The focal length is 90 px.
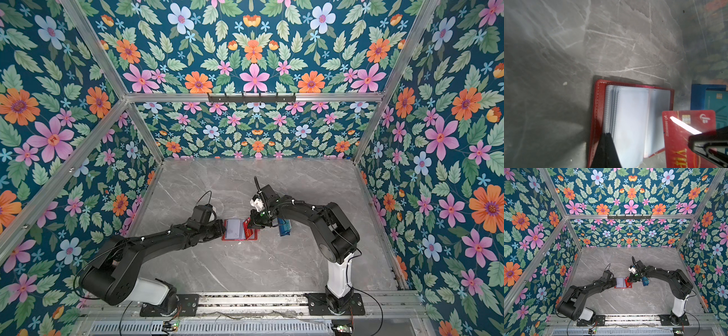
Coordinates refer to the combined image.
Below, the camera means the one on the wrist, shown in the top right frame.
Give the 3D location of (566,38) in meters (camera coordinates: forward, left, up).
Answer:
(0.081, 0.045, 0.038)

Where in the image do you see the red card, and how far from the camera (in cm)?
[681, 131], 12.8 cm

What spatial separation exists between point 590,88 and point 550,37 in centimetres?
5.4

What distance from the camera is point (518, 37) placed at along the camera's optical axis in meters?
0.06

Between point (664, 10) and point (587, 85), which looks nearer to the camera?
point (587, 85)

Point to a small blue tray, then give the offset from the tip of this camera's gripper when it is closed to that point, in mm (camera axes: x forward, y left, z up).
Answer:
(698, 97), offset (140, -197, 23)

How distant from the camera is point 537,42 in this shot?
68mm

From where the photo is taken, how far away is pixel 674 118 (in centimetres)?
13.0

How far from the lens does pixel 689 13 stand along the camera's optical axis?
0.728 feet

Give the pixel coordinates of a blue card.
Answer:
[724,106]

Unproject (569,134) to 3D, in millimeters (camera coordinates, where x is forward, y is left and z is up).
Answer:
(85, 44, -45)

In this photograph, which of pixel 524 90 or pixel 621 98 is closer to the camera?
pixel 524 90

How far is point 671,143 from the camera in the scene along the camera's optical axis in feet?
0.43

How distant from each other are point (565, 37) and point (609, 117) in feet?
0.27

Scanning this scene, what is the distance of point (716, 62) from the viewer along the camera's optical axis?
354 millimetres

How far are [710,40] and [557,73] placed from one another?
41.9 cm

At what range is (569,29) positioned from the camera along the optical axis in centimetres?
8.2

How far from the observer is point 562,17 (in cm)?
7.8

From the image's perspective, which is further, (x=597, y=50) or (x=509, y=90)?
(x=597, y=50)

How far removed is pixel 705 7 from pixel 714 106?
23.8 cm
